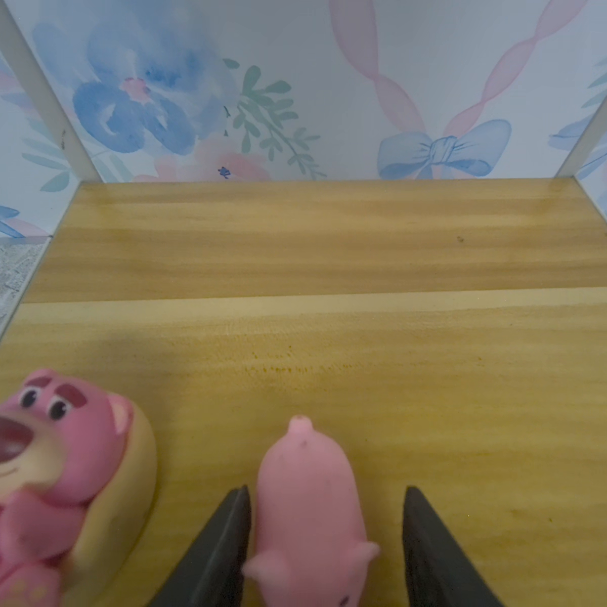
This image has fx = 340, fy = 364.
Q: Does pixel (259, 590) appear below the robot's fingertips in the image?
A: yes
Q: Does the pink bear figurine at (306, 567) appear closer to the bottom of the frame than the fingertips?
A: yes
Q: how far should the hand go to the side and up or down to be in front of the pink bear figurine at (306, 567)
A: left 0.4 cm; down 0.0 cm
